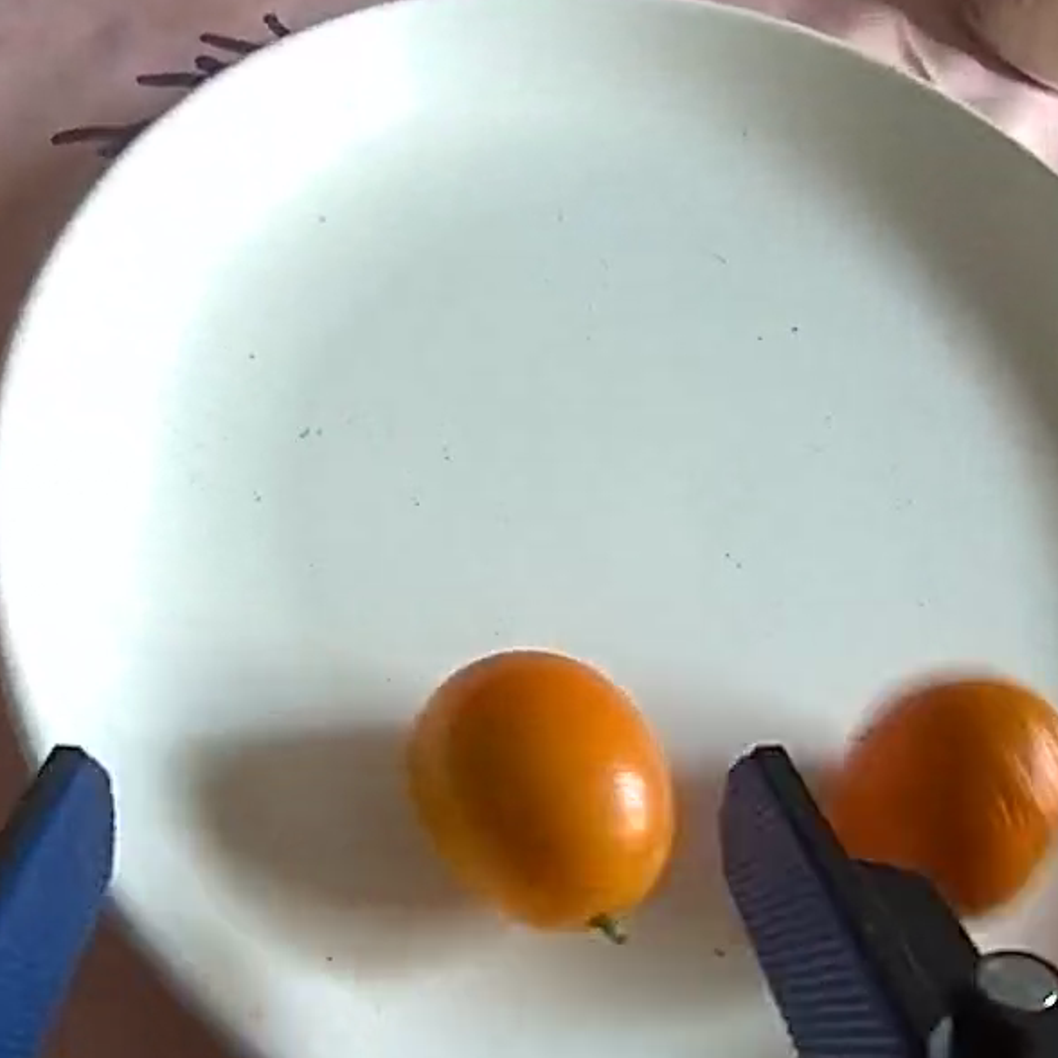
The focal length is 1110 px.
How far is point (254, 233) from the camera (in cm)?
21.1
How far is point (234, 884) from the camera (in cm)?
14.4
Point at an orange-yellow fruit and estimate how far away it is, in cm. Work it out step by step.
Location: (537, 774)
Opposite edges: (435, 845), (653, 735)
Apparent size = sqrt((653 - 435)^2 + (845 - 735)^2) = 244 px
Real size: about 3.3 cm
Distance = focal length * real size / apparent size = 1110 * 3.3 / 244 = 15.0 cm
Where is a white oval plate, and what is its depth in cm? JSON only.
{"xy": [646, 335], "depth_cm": 22.6}
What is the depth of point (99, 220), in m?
0.187
